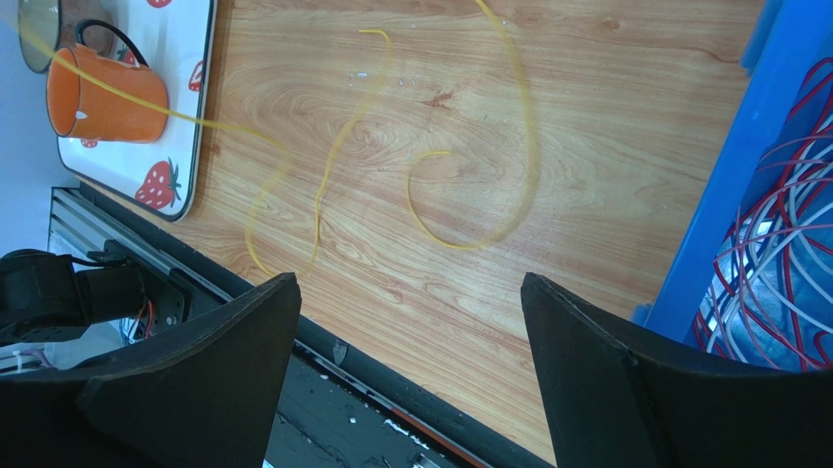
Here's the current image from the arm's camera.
In this photo, is the gripper on the left or the right side of the orange mug located at (94, 114)?
Answer: right
which direction in depth does the orange mug located at (94, 114) travel to get to the blue plastic bin located at (791, 43): farther from the camera or closer to it?
Answer: closer
When the blue plastic bin located at (791, 43) is moved to the orange mug located at (94, 114), does it go right or left in the photo?
Answer: left
